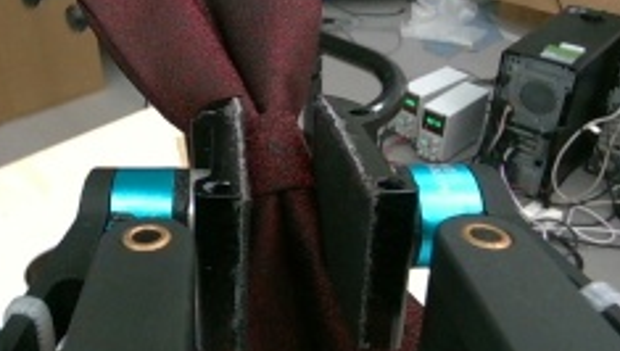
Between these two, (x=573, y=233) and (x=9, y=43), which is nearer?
(x=573, y=233)

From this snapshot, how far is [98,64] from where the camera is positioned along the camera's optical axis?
1940 millimetres

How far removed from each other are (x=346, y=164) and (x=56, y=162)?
17.61 inches

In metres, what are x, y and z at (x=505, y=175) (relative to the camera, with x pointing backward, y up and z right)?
(-1.533, 0.005, 0.480)

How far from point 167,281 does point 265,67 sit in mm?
73

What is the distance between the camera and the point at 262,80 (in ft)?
0.411

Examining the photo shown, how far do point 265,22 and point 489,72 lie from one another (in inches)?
86.73

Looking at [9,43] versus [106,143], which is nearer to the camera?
[106,143]

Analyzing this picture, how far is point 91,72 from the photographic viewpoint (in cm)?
193.3

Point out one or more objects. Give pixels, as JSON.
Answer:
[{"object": "dark red bow tie", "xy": [244, 9]}]

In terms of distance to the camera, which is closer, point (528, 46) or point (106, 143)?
point (106, 143)

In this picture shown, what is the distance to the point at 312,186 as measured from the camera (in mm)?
111

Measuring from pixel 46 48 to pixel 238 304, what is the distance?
6.370ft

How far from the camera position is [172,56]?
124 mm

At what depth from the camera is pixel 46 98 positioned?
6.103ft

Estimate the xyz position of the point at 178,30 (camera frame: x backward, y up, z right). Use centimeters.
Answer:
(-12.4, 3.2, -2.9)

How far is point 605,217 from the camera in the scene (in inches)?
58.71

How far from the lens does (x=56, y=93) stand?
1880mm
